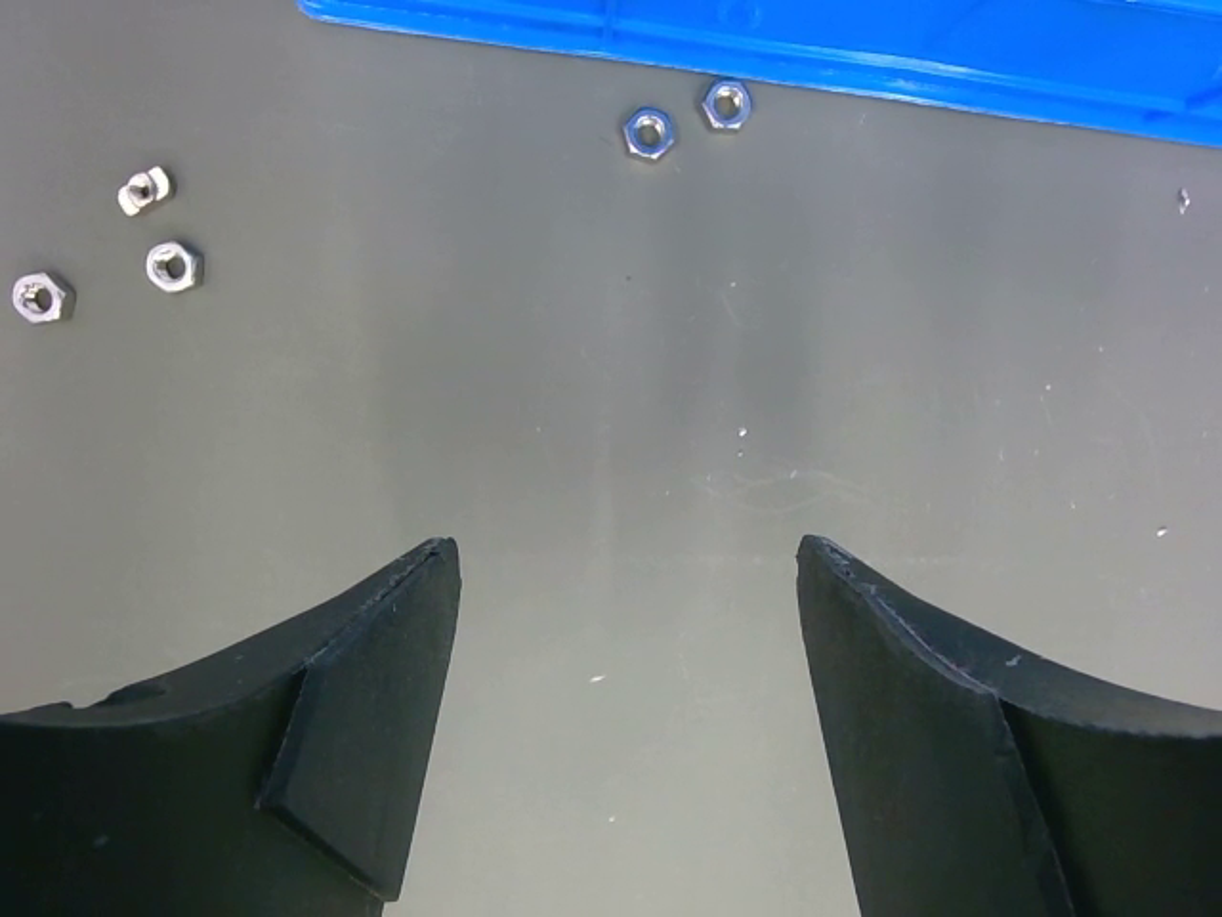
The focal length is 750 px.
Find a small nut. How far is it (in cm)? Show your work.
Position in the image: (646, 132)
Edge pixels: (630, 153), (667, 116)
Size in the image = sqrt((667 - 630)^2 + (153 - 116)^2) = 52 px
Actual size ≈ 1.5 cm
Depth = focal length * actual size / size in the image = 750 * 1.5 / 52 = 21.6 cm
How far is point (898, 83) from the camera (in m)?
0.213
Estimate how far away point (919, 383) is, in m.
0.235
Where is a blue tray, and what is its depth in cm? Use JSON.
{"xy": [1117, 65], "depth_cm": 18.3}
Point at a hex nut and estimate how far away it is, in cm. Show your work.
Position in the image: (146, 190)
Edge pixels: (119, 203), (170, 177)
Size in the image = sqrt((170 - 119)^2 + (203 - 177)^2) = 57 px
Actual size ≈ 1.6 cm
Depth = focal length * actual size / size in the image = 750 * 1.6 / 57 = 21.1 cm
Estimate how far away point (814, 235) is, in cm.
22.5
